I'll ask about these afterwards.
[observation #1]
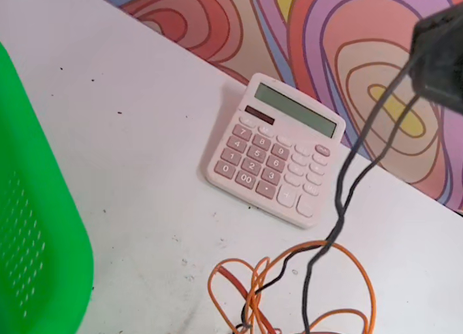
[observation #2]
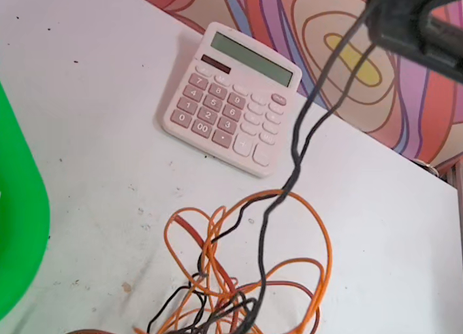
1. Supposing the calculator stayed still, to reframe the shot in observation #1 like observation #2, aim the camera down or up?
down
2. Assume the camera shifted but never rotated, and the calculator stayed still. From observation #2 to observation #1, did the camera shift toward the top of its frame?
yes
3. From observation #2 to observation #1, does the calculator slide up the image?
no
